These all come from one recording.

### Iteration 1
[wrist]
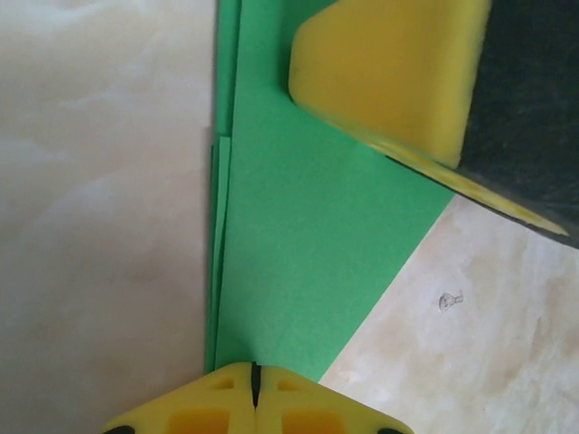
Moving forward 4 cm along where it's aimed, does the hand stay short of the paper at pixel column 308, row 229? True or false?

false

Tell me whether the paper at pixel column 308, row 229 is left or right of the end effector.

right


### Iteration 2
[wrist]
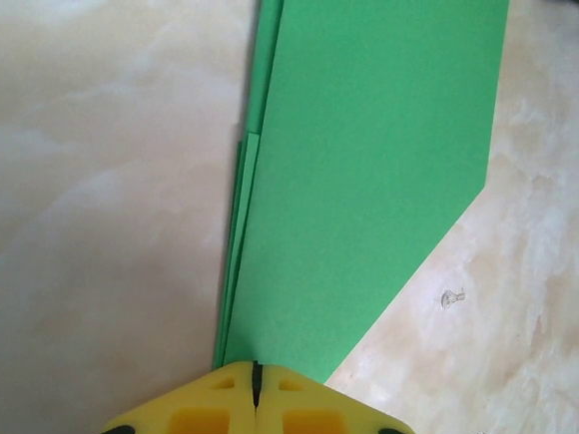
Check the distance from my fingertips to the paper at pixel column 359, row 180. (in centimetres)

5.9


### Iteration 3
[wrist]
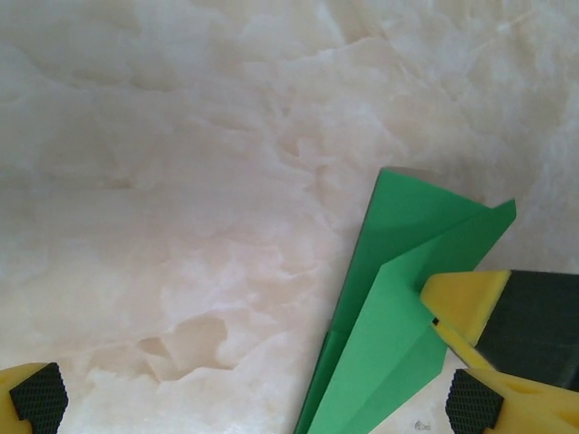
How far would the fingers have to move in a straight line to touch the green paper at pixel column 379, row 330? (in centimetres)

12.5

